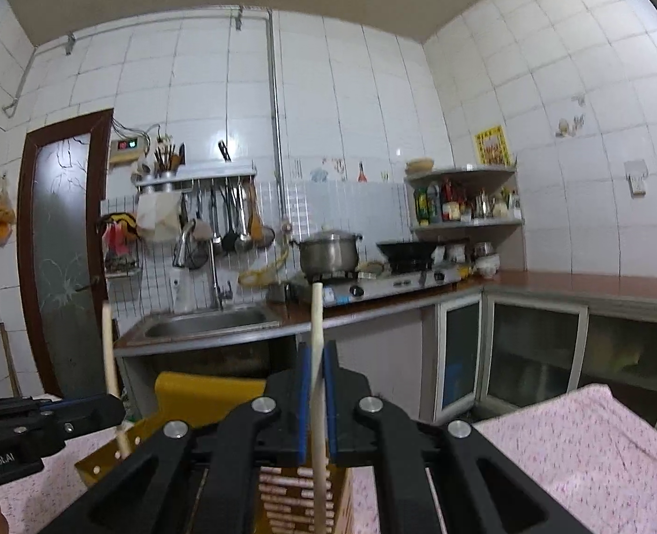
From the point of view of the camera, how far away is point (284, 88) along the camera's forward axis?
4.692 feet

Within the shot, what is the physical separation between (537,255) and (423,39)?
1.966m

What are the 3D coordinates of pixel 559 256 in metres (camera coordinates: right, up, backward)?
(1.336, 0.071, -1.261)

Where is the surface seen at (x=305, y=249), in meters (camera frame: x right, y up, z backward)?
(-0.093, 0.073, -1.159)

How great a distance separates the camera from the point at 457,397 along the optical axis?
121.5 centimetres

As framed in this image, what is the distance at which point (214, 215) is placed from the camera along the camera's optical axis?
1227 millimetres

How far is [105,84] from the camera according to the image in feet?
3.293

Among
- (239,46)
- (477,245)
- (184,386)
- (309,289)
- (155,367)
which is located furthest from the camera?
(477,245)

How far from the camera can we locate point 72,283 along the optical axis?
1.026 metres

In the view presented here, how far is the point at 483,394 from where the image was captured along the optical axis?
3.979 feet

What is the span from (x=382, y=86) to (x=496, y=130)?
84.0 cm

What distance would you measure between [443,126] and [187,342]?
219.7 cm

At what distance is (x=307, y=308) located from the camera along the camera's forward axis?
1.109m

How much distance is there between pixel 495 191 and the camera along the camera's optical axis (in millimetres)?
1570

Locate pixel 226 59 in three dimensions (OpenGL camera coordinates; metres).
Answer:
(-0.578, 1.226, -1.286)

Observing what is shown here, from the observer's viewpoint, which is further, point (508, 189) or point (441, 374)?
point (508, 189)

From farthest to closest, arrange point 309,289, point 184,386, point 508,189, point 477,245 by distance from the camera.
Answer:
1. point 477,245
2. point 508,189
3. point 309,289
4. point 184,386

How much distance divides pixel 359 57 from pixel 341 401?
217.9 cm

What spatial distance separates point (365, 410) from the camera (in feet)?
0.249

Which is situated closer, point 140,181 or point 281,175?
point 140,181

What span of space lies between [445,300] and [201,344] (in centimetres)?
93.8

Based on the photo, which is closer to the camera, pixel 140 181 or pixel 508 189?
pixel 140 181

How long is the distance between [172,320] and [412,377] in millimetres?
1049
